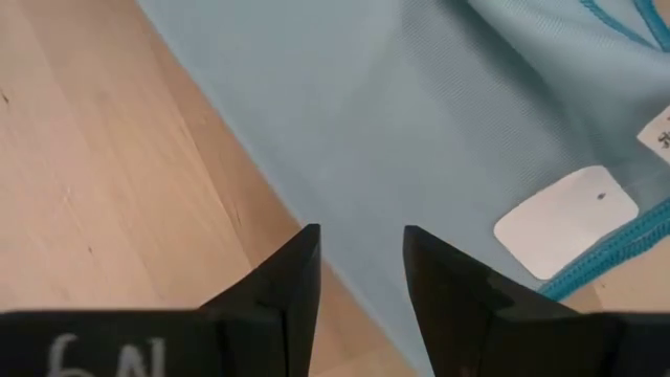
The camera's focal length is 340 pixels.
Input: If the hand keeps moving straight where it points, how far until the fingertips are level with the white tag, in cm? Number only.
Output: 4.0
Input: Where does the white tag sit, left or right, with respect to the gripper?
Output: right
